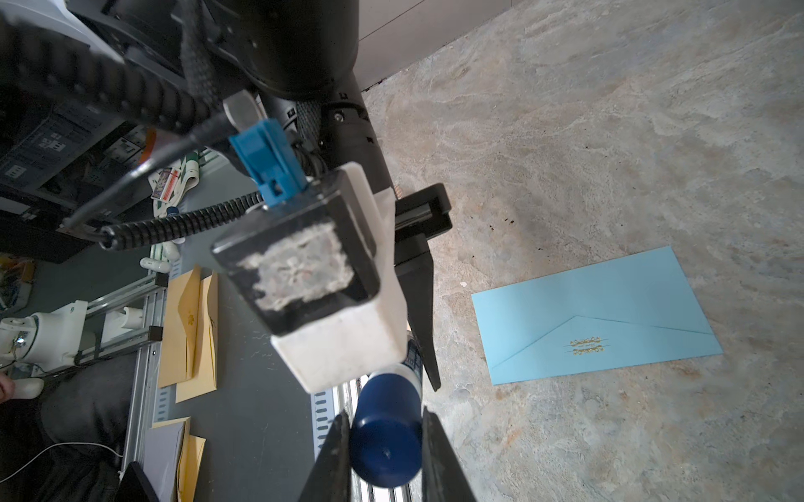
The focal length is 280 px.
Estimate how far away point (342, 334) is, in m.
0.069
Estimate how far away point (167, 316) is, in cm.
61.3
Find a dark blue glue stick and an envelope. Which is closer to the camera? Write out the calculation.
Dark blue glue stick: at (386, 426), depth ≈ 8.3 cm
Envelope: at (609, 314), depth ≈ 32.1 cm
Comparison: 8.3 < 32.1
Answer: dark blue glue stick
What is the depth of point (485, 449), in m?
0.335
